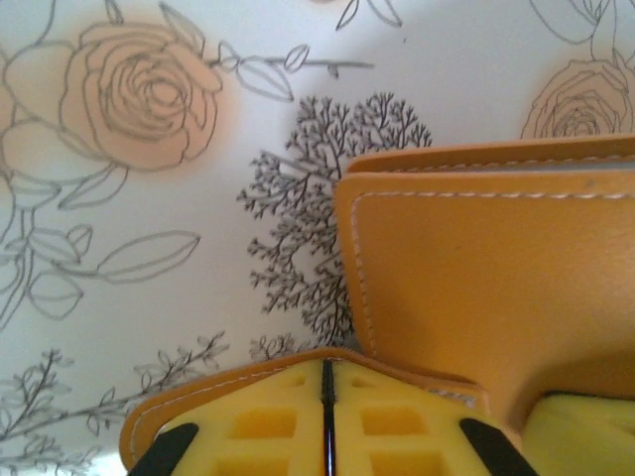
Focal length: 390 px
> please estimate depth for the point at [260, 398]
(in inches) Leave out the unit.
2.8
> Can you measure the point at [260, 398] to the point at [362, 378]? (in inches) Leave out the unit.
0.8
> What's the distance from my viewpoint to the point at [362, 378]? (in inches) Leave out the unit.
3.1
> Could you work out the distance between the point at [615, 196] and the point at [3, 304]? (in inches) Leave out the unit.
4.1
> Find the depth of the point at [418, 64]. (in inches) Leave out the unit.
3.3
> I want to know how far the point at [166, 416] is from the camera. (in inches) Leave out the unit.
3.4
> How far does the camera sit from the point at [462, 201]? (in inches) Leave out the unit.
2.5
